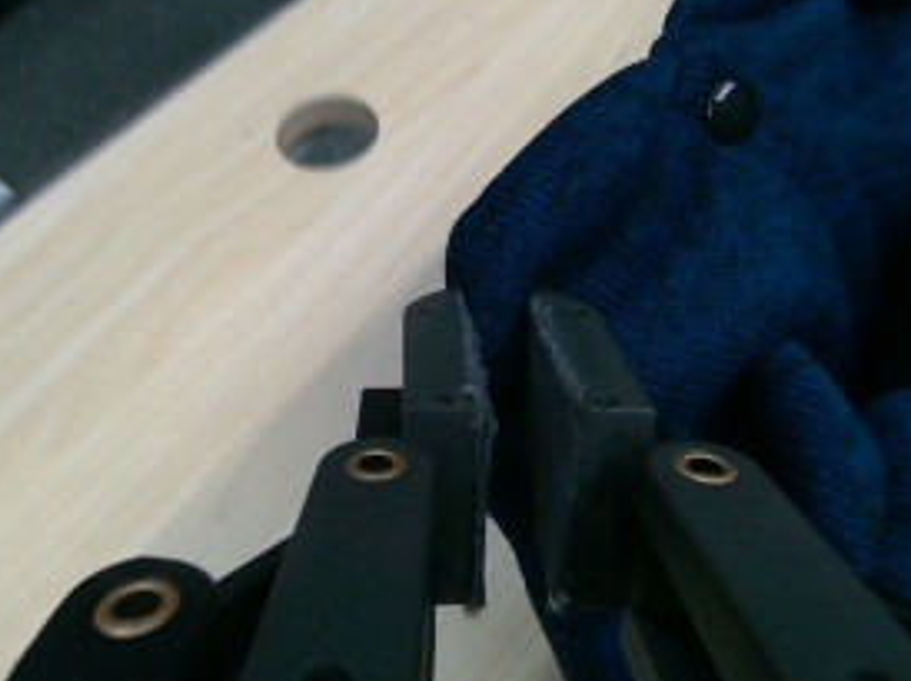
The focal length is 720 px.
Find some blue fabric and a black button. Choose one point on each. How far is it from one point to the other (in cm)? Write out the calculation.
Blue fabric: pixel (846, 274), depth: about 14.3 cm
Black button: pixel (733, 107), depth: about 12.5 cm
Difference in the image plane: about 4.1 cm
Depth difference = 14.3 - 12.5 = 1.8 cm
Total distance = sqrt(difference in the image plane^2 + depth difference^2) = sqrt(4.1^2 + 1.8^2) = 4.5 cm
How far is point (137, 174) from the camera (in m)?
0.345
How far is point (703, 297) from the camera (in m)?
0.111
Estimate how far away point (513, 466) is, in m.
0.101
